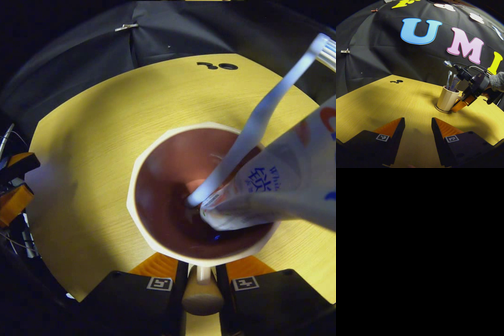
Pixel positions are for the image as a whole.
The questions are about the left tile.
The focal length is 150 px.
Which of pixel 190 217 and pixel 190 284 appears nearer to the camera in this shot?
pixel 190 284

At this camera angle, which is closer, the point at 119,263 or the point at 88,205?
the point at 119,263

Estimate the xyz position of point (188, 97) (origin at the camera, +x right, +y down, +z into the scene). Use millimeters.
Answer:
(32, -154, 259)

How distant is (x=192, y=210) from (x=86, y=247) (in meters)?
0.178

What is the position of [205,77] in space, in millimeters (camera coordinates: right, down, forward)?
(74, -243, 285)

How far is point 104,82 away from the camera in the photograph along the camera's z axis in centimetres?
38.7

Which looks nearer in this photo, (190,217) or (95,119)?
(190,217)

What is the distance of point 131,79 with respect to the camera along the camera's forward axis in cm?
34.9

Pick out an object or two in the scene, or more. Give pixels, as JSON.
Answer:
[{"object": "white toothbrush", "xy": [259, 116]}]

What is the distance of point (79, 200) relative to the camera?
20.8 cm

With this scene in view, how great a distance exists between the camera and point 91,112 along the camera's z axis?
31.0 centimetres

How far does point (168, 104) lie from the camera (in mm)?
261

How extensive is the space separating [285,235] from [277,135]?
0.168m

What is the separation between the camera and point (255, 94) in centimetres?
22.8

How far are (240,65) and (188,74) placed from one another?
154 mm

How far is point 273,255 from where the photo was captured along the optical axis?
0.113 metres

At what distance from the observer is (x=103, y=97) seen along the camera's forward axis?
333 mm

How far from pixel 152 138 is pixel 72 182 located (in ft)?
0.557
